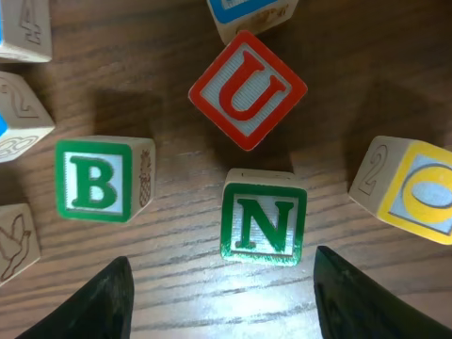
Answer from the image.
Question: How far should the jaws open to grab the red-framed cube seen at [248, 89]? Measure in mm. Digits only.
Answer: 30

